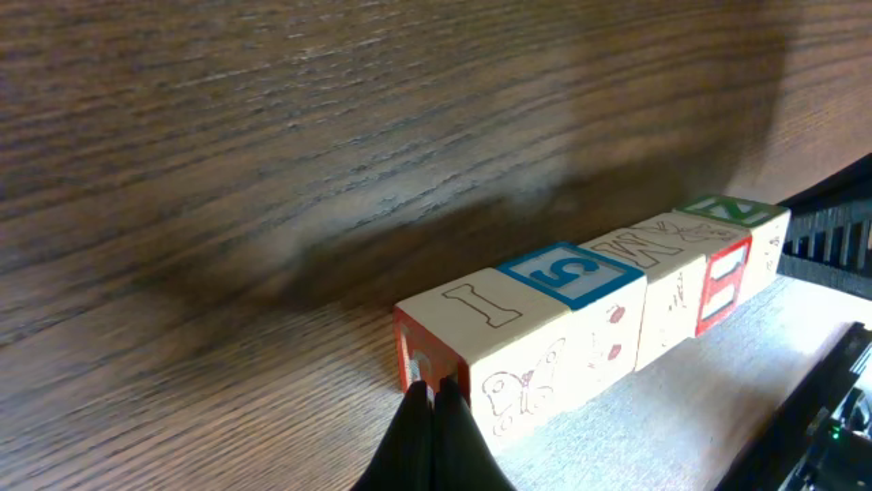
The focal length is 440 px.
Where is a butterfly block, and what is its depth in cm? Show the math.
Position in the image: (688, 232)
Opposite edges: (678, 213), (735, 304)
Size in pixels = √((735 - 678)² + (304 - 213)²) = 107 px
True size ≈ 3.8 cm
Distance from the camera = focal length · true size / size in pixels = 440 · 3.8 / 107 = 15.6 cm
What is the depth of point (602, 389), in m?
0.12
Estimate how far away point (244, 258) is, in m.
0.08
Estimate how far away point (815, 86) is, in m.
0.23
